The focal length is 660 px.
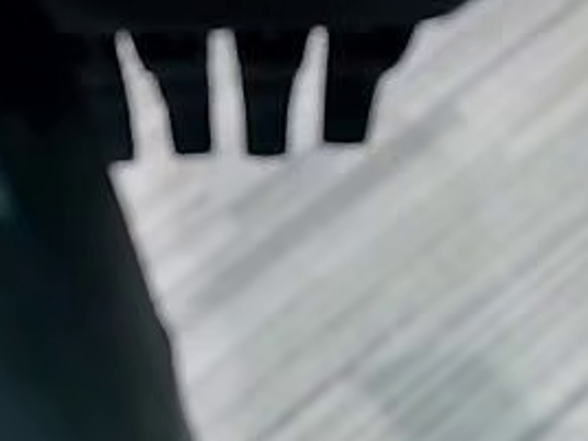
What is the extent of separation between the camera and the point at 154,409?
0.238ft

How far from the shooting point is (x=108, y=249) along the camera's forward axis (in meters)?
0.07

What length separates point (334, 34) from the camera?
0.391 feet

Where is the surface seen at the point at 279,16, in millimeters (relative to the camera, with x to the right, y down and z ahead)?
(-1, -21, 67)

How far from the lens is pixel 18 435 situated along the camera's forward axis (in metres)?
0.06

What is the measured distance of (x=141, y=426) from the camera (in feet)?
0.23

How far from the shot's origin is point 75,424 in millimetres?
64

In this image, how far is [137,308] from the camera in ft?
0.23

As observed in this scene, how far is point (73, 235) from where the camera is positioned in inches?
2.38

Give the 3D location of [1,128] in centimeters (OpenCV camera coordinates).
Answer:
(-2.5, -0.8, 5.4)

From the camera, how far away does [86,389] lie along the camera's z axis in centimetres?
6.4
